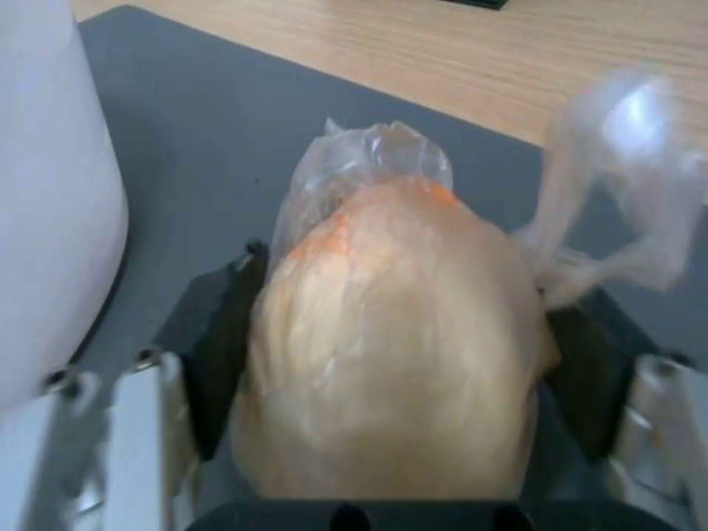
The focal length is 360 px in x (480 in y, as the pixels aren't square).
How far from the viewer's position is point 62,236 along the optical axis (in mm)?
126

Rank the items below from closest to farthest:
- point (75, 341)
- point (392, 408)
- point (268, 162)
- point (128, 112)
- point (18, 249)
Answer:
1. point (392, 408)
2. point (18, 249)
3. point (75, 341)
4. point (268, 162)
5. point (128, 112)

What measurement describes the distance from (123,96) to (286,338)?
251 mm

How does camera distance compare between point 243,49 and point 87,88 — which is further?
point 243,49

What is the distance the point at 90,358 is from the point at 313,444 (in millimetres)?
103

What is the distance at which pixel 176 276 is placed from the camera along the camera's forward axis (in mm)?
153

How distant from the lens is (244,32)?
12.46 inches

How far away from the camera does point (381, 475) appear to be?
0.079 meters

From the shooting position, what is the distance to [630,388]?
3.13 inches

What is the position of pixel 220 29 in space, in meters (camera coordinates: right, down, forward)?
(-0.121, -0.161, 0.326)

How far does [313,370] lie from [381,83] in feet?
0.624

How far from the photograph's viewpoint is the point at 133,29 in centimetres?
33.9

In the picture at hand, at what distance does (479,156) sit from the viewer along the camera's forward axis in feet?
0.595

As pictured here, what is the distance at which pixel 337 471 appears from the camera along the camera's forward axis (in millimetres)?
80

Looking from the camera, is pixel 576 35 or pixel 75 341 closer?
pixel 75 341

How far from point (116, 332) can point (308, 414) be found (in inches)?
3.93

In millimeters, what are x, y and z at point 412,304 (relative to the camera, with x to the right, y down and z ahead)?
(13, 7, 83)

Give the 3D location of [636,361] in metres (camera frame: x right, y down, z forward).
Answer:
(0.062, 0.016, 0.078)

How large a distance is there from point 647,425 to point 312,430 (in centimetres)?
7.2

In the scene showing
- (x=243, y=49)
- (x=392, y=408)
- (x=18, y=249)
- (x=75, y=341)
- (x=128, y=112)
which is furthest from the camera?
(x=243, y=49)

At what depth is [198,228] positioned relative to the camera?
0.556 ft

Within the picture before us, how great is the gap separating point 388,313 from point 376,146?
0.063 m
